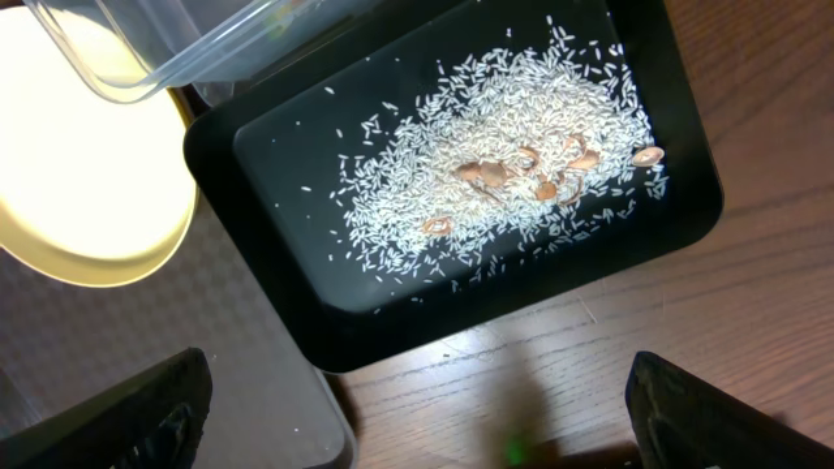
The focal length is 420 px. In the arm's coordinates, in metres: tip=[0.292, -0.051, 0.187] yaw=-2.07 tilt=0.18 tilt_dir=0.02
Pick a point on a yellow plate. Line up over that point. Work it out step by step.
Yellow plate: at (97, 183)
Going straight down, the gripper lands at: (441, 207)
Gap right in the image ≈ -0.249 m
Gap up in the image ≈ 0.011 m
Image right, in the arm's axes = (cos(yaw), sin(yaw)) = (cos(-2.07), sin(-2.07)) = (-0.479, -0.878)
Image up, in the arm's axes = (-sin(yaw), cos(yaw)) = (0.878, -0.479)
Move = gap right * image right + gap up * image up = -0.249 * (-0.479, -0.878) + 0.011 * (0.878, -0.479) = (0.129, 0.213) m
Target = tip + move = (0.292, -0.051) + (0.129, 0.213) = (0.421, 0.162) m
Length of the move = sqrt(0.129^2 + 0.213^2) = 0.249 m
Lined up before moving (within 0.02 m)? 0.249 >= 0.02, so no
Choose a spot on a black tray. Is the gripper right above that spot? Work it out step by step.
Black tray: at (253, 170)
Going straight down, the gripper lands at: (441, 207)
Gap right in the image ≈ -0.130 m
Gap up in the image ≈ 0.023 m
Image right, in the arm's axes = (cos(yaw), sin(yaw)) = (cos(-2.07), sin(-2.07)) = (-0.479, -0.878)
Image up, in the arm's axes = (-sin(yaw), cos(yaw)) = (0.878, -0.479)
Move = gap right * image right + gap up * image up = -0.130 * (-0.479, -0.878) + 0.023 * (0.878, -0.479) = (0.082, 0.103) m
Target = tip + move = (0.292, -0.051) + (0.082, 0.103) = (0.374, 0.052) m
Length of the move = sqrt(0.082^2 + 0.103^2) = 0.132 m
Lined up (within 0.02 m)? 0.132 >= 0.02, so no
